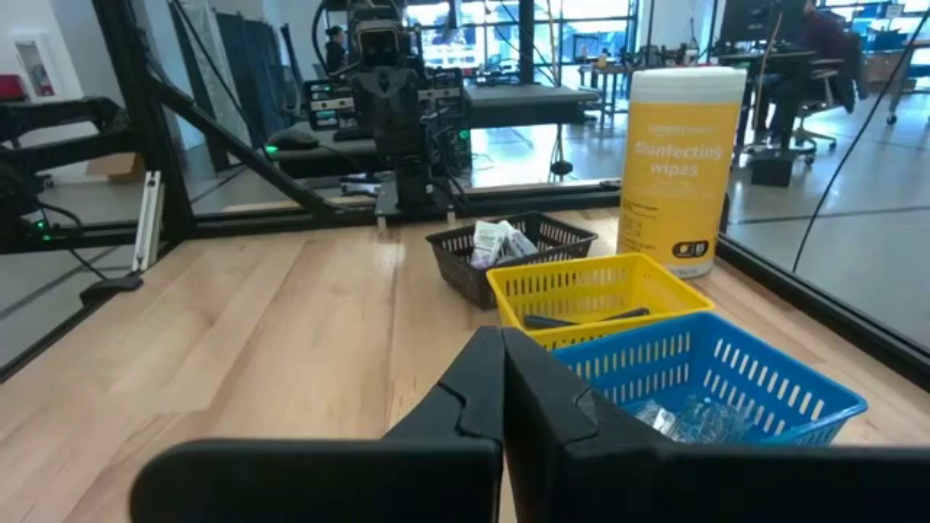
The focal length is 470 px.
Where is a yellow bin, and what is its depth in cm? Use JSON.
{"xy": [583, 291], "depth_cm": 44.2}
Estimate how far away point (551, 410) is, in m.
0.067
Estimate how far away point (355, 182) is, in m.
1.067
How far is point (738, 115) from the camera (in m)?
0.460
